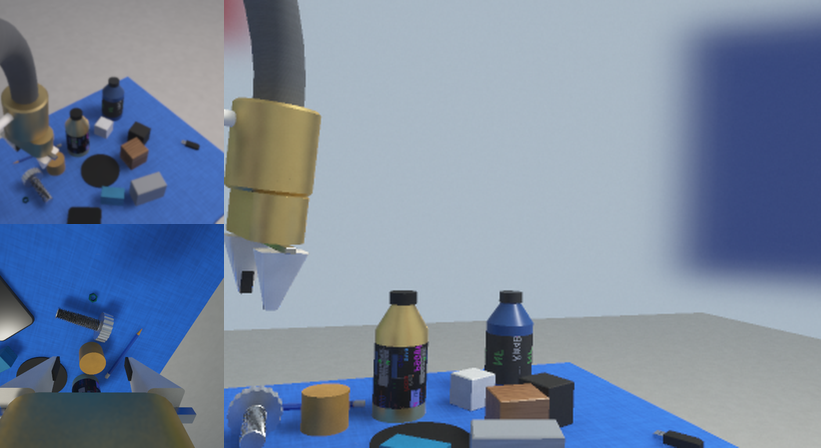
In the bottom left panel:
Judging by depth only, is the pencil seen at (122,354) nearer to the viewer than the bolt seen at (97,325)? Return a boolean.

false

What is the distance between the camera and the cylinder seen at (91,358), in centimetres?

Roughly 26 centimetres.

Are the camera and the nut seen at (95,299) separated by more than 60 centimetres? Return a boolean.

false

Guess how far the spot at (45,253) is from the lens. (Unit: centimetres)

The depth is 21 centimetres.

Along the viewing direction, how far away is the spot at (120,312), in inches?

That's 11 inches.

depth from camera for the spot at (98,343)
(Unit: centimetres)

Depth: 29 centimetres.

